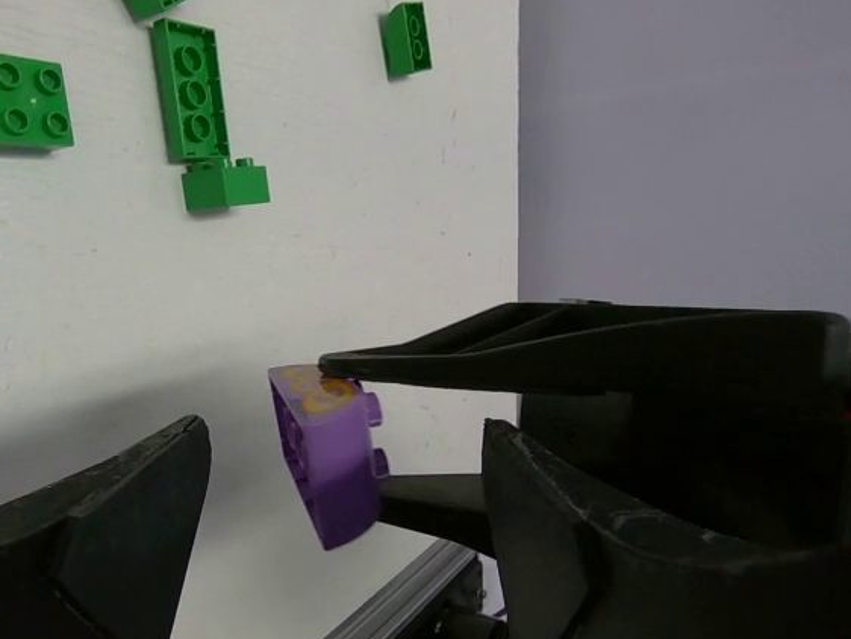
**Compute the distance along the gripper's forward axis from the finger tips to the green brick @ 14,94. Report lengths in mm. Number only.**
137

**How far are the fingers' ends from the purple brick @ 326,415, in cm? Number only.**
1.6

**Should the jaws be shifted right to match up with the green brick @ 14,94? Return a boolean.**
False

